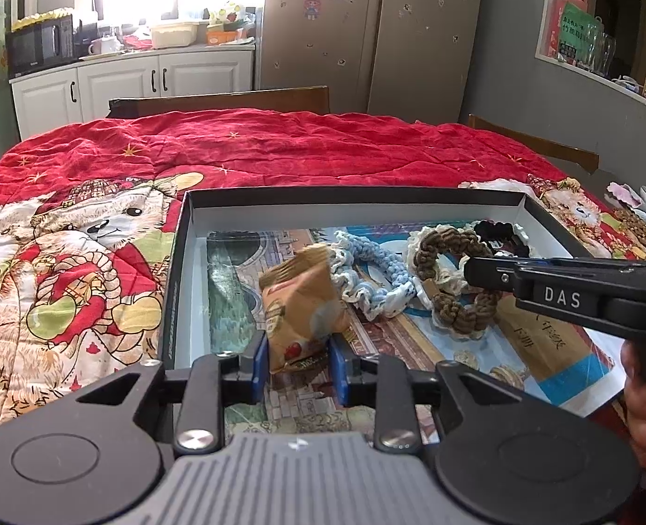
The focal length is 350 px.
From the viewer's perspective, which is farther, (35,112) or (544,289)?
(35,112)

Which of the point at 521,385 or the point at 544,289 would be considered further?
the point at 521,385

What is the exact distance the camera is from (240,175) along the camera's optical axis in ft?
1.109

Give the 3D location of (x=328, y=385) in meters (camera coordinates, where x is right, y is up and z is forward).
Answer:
(0.003, -0.061, 0.165)

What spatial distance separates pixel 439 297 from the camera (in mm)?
202

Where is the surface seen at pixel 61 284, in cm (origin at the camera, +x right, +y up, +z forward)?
(-18.2, -1.6, 19.3)

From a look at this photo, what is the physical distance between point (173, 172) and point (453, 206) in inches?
10.99

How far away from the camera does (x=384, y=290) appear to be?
0.201m

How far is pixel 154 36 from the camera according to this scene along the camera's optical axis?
4.286 ft

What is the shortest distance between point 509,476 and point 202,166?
0.375 metres

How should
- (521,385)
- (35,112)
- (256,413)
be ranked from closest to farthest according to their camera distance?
1. (256,413)
2. (521,385)
3. (35,112)

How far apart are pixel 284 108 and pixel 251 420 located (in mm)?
639

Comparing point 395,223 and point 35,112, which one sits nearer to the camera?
point 395,223

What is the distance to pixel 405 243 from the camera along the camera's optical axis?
264 mm

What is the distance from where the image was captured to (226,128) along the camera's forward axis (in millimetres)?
424

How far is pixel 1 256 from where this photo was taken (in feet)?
0.650

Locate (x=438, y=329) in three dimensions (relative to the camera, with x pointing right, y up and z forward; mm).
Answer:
(72, -41, 204)

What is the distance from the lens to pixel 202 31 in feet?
4.776

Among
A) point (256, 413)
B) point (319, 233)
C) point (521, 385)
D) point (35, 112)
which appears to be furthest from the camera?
point (35, 112)

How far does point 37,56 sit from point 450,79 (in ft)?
6.727

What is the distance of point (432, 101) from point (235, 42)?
38.29 inches

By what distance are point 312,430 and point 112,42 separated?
193.7cm

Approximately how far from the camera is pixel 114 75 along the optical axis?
127.8 centimetres
